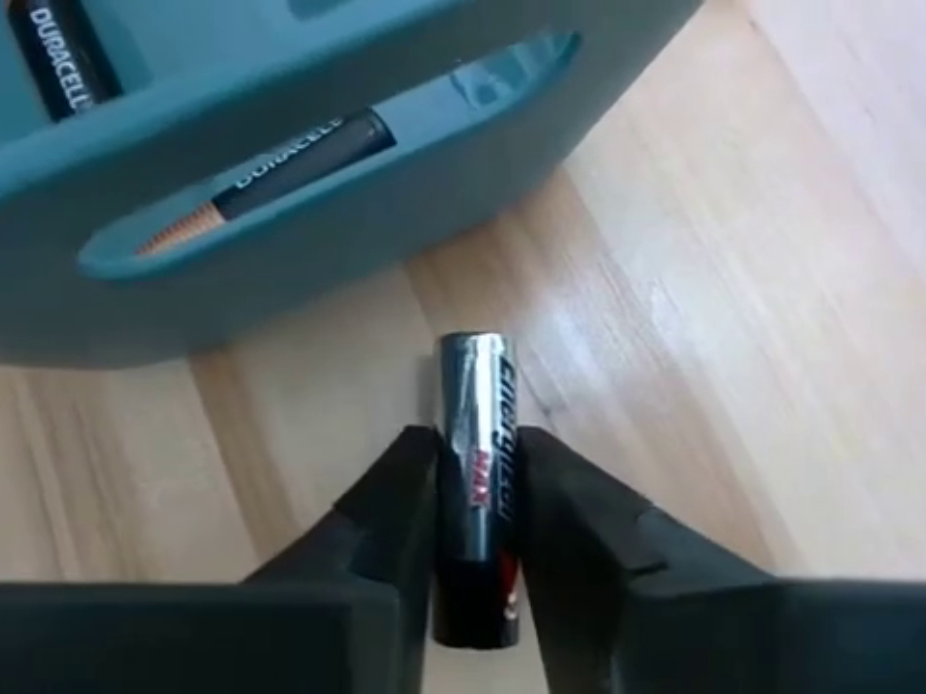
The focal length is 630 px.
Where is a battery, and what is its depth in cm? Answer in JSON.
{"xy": [473, 463], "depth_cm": 8.8}
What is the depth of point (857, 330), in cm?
10.3
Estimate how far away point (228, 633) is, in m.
0.035
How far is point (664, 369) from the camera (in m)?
0.101
